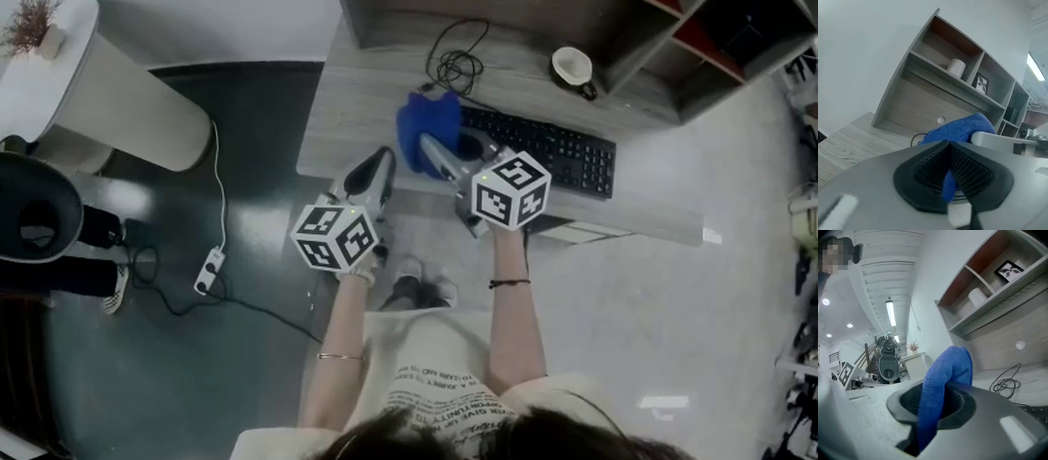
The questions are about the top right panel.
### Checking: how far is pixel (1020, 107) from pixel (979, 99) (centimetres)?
The straight-line distance between pixel (1020, 107) and pixel (979, 99) is 40.7cm.

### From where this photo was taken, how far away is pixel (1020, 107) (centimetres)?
The camera sees pixel (1020, 107) at a depth of 59.9cm.

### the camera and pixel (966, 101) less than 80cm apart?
yes

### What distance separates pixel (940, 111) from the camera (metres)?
From the viewpoint of this photo, pixel (940, 111) is 0.569m away.

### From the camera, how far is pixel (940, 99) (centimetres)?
In camera coordinates, pixel (940, 99) has a depth of 54.9cm.

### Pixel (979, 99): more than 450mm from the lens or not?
yes

